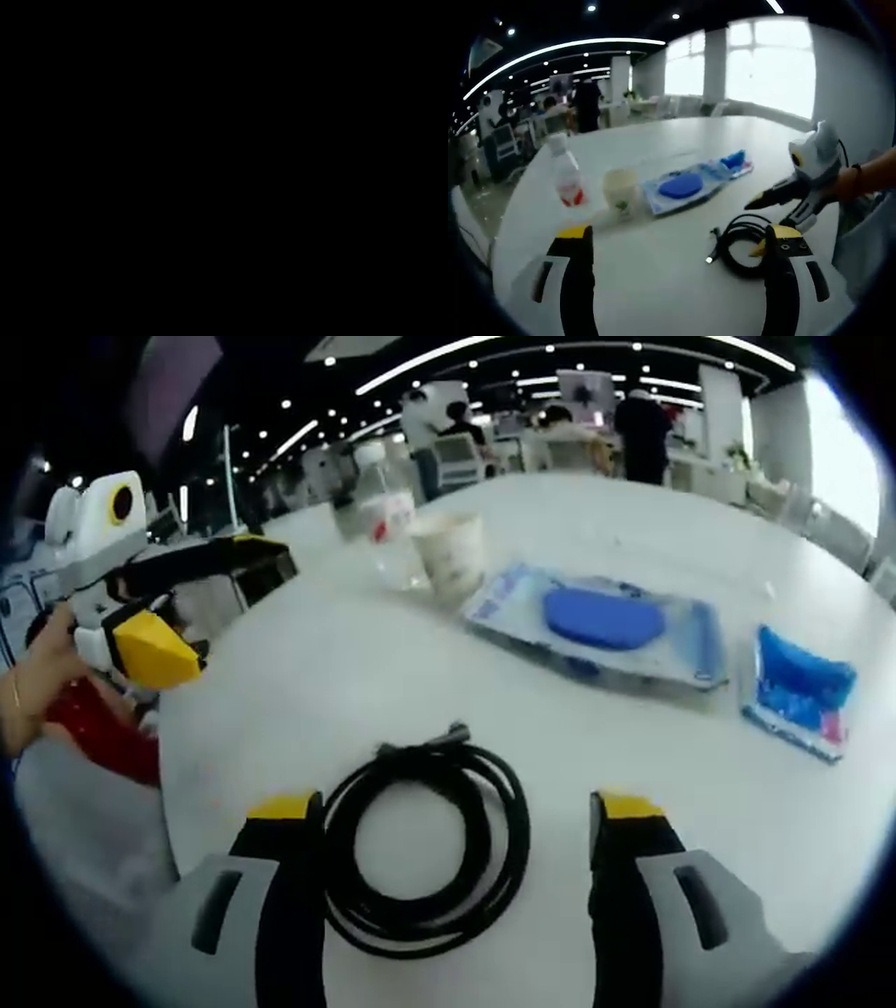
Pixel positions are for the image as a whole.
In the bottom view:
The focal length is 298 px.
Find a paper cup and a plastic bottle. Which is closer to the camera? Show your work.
Paper cup: pixel (450, 554), depth ~ 24.6 cm
Plastic bottle: pixel (381, 516), depth ~ 27.6 cm
Comparison: 24.6 < 27.6
Closer: paper cup
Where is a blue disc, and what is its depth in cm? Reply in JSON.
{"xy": [610, 623], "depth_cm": 20.2}
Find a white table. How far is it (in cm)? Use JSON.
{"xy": [279, 672], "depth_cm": 27.4}
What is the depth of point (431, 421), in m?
2.508
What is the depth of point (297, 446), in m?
3.610
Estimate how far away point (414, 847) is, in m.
0.131
